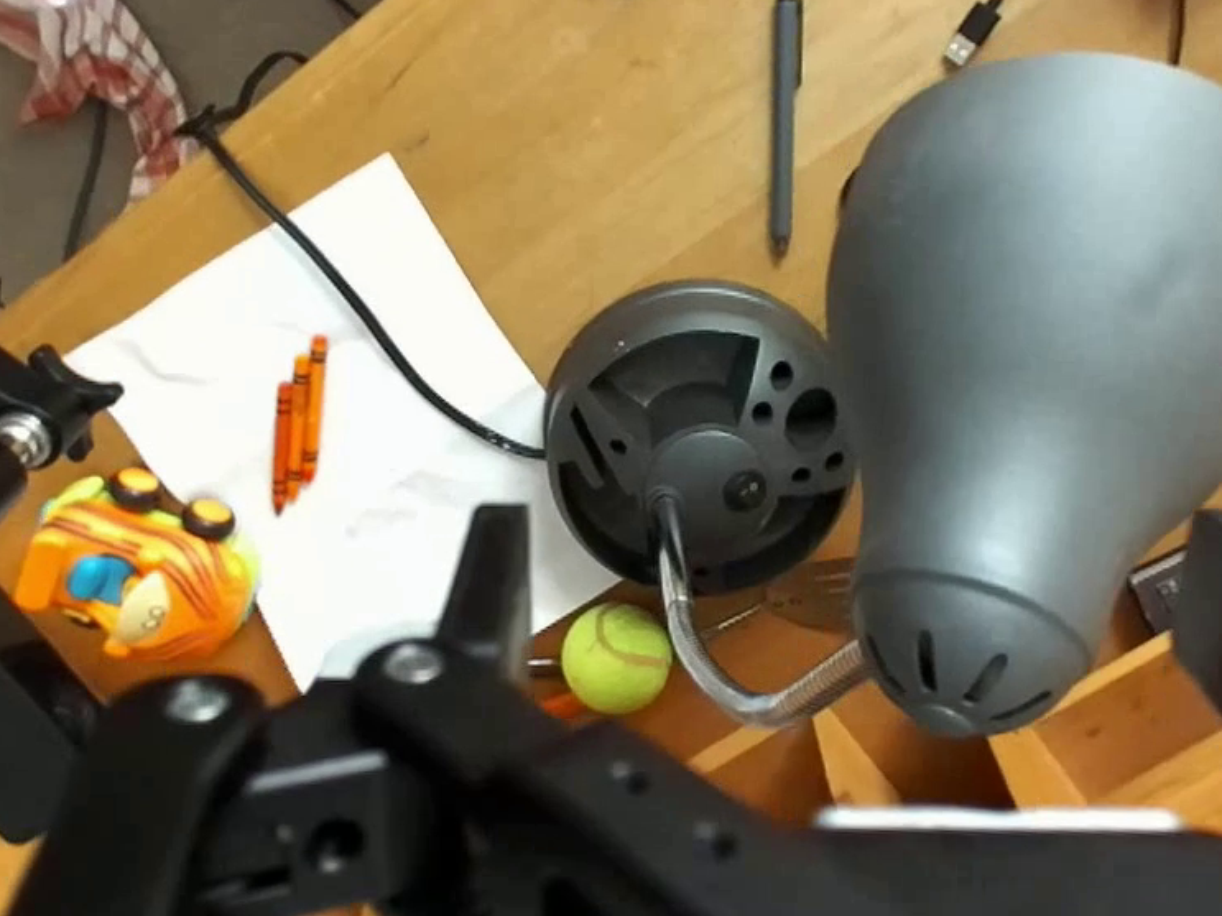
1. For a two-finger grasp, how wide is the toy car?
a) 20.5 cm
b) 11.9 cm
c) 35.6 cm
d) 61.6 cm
b) 11.9 cm
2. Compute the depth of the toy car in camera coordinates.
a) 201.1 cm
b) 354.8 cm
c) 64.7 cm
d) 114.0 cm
c) 64.7 cm
